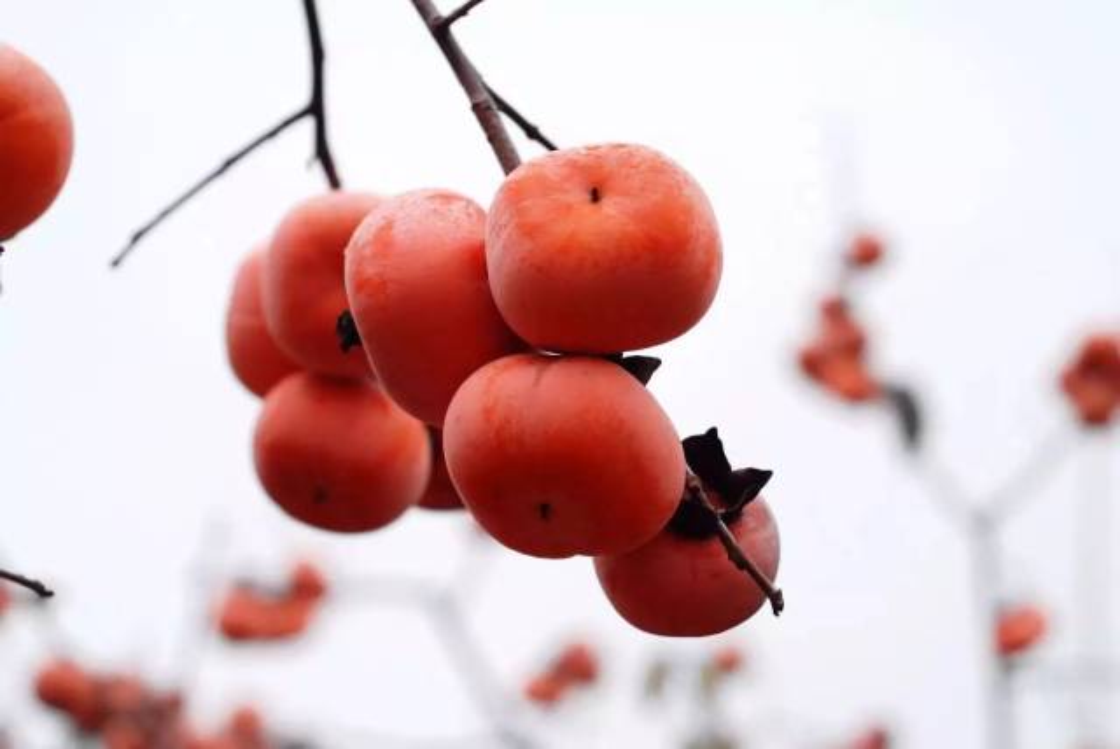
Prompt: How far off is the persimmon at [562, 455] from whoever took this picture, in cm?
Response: roughly 56.2 centimeters

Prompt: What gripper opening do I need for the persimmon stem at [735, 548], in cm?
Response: roughly 0.4 centimeters

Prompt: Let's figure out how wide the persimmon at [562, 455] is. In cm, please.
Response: roughly 6.9 centimeters

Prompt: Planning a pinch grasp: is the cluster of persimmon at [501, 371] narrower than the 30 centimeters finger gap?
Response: yep

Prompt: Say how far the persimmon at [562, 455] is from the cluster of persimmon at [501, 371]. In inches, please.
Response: roughly 1.2 inches

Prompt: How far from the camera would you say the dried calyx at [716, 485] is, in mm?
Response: roughly 627 millimeters

